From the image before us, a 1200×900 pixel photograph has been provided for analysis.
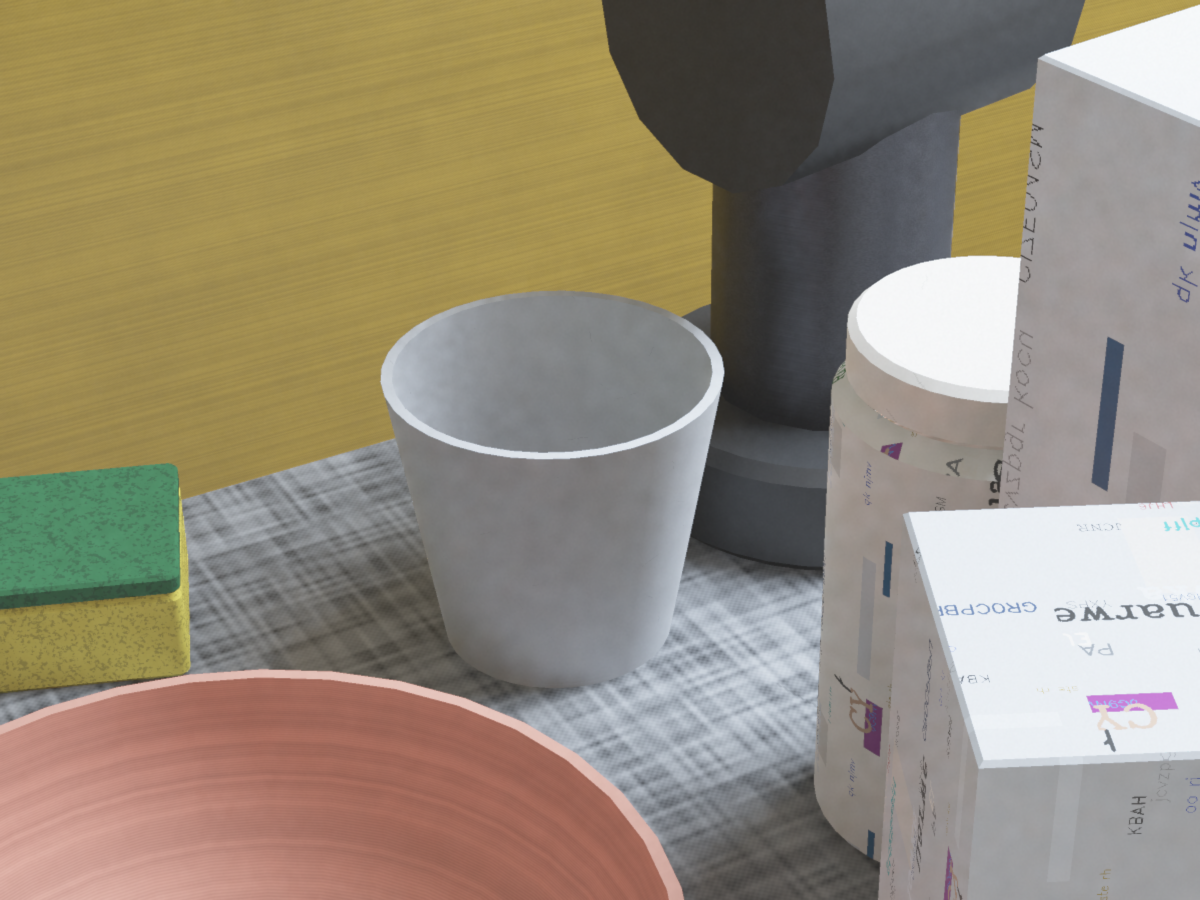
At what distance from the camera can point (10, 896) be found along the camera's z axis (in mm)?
544

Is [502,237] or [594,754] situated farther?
[502,237]

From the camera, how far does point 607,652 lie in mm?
661

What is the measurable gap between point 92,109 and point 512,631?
14.32 inches

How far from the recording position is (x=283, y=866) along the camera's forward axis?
1.848 ft

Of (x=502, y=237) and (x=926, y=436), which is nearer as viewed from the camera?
(x=926, y=436)

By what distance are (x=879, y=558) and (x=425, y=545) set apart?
15.8cm

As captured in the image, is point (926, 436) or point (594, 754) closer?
point (926, 436)

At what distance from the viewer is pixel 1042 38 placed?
67.6 centimetres

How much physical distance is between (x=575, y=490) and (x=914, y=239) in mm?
137

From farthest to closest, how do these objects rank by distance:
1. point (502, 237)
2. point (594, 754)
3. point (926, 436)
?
1. point (502, 237)
2. point (594, 754)
3. point (926, 436)

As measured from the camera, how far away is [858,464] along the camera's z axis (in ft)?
1.794

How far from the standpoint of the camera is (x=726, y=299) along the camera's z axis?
71.3 cm

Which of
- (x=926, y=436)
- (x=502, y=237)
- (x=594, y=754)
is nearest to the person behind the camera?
(x=926, y=436)

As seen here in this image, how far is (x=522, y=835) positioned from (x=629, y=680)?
13.0cm

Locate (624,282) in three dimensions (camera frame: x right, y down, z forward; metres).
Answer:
(0.011, -0.075, 1.089)

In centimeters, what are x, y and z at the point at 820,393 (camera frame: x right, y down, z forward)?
(6.4, -1.6, 70.7)

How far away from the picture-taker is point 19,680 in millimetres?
662

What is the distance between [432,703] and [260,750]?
45mm

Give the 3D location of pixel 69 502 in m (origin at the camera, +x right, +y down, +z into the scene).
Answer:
(-0.150, 0.015, 0.685)

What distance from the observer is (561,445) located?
0.703 metres

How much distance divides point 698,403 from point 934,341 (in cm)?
13.3

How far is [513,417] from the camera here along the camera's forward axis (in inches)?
27.48
